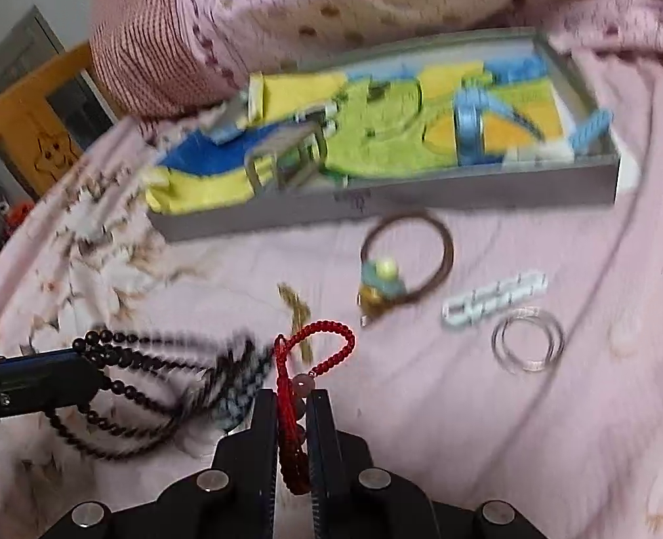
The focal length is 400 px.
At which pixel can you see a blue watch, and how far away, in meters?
(470, 134), 0.212 meters

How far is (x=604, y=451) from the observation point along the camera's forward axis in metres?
0.113

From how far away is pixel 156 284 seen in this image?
28.7 centimetres

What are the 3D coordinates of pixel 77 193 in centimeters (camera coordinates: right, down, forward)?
(-36.6, -11.9, 49.7)

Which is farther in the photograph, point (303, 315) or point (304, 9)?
point (304, 9)

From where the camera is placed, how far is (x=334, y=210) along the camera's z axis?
0.253 meters

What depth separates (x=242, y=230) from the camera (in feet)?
0.947

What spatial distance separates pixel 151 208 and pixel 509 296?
0.275 meters

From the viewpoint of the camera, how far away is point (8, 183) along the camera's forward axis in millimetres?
1652

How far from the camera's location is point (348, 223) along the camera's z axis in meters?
0.256

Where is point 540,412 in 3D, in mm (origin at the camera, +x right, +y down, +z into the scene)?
(84, 54, 136)

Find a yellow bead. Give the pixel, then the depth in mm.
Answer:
[386,268], 199 mm

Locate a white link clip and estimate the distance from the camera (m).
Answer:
(493, 298), 0.182 m

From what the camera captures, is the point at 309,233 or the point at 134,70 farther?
the point at 134,70

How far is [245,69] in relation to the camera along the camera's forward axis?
0.444 m

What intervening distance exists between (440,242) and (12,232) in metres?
2.247

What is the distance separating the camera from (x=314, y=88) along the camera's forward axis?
42.6 cm

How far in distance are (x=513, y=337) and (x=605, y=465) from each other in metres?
0.071

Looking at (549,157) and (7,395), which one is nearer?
(7,395)

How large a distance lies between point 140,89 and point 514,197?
537 millimetres

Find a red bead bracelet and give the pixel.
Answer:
[329,343]
